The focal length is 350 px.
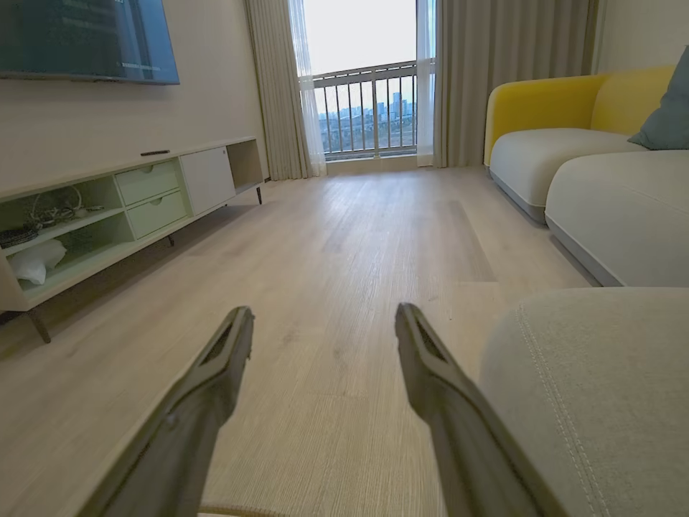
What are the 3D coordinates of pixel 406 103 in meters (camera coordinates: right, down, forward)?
(0.583, -1.462, 3.410)

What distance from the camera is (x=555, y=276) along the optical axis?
1.262m

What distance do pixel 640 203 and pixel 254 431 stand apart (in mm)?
1073

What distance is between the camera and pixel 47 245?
1.212 metres

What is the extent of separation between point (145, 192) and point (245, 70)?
213.1 cm

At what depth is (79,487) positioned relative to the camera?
64.5 centimetres

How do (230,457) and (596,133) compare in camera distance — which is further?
(596,133)

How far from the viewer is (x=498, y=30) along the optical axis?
9.634ft

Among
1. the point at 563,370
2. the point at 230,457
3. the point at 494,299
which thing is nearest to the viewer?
the point at 563,370

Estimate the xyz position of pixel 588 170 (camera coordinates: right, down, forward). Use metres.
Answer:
(0.815, -0.295, 1.237)

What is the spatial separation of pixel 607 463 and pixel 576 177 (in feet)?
4.135

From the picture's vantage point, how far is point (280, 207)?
2.589m

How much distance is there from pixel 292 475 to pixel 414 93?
3.389 metres

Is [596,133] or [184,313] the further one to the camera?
[596,133]

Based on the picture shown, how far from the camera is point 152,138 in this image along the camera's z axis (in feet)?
6.731

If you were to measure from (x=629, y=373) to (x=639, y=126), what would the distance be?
2.009 metres

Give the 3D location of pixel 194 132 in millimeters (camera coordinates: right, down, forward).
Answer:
(-1062, -893, 2456)

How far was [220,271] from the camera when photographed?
5.153 feet

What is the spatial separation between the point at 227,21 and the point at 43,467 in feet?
10.597

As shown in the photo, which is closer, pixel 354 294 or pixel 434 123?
pixel 354 294

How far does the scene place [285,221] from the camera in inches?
86.84

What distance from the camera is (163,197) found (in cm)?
166.3

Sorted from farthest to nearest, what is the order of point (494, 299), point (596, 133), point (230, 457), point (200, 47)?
point (200, 47)
point (596, 133)
point (494, 299)
point (230, 457)
